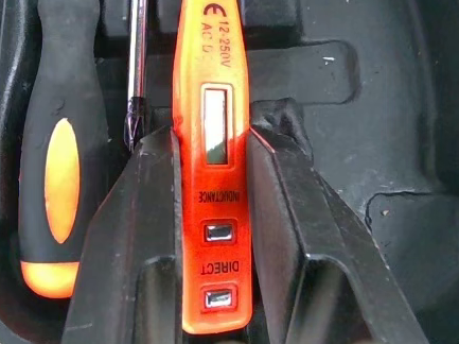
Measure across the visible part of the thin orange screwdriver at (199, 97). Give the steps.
Physical size ≈ 1.7 cm
Edges: (173, 99), (247, 96)
Apparent size = √((247 - 173)² + (99 - 96)²) = 74 px
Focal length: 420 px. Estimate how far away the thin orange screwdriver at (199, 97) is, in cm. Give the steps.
Distance = focal length · physical size / apparent size = 420 · 1.7 / 74 = 9.6 cm
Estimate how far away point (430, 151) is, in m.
0.113
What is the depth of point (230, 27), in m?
0.102
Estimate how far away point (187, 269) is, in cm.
8.9
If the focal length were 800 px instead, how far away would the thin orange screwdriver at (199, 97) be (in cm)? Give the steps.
Distance = focal length · physical size / apparent size = 800 · 1.7 / 74 = 18.4 cm
